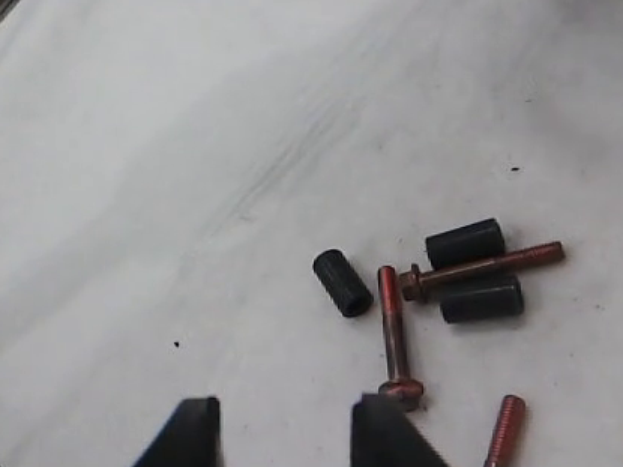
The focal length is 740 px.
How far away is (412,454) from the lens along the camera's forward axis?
0.10 m

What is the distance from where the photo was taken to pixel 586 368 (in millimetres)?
309

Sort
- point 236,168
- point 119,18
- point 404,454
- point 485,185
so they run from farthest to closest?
point 119,18 > point 236,168 > point 485,185 > point 404,454

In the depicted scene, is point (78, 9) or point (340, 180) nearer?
point (340, 180)

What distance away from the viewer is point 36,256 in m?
0.50

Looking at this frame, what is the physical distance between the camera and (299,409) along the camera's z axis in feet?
1.17

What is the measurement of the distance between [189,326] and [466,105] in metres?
0.20

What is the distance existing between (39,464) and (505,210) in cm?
29.1

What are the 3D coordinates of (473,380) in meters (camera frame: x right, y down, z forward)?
(0.071, 0.065, 0.327)

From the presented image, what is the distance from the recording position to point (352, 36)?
1.516ft

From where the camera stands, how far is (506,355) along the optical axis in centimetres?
32.6

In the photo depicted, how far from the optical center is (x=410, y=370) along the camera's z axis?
1.122 feet

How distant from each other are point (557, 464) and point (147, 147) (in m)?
0.33

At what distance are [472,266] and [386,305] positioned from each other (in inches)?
1.75

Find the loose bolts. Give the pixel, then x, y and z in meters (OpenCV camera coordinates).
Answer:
[392,331], at (0.038, 0.046, 0.347)

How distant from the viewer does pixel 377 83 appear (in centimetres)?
43.5

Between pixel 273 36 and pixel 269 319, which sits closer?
pixel 269 319

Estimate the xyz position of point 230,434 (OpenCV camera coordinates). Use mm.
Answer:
(-41, 101, 367)
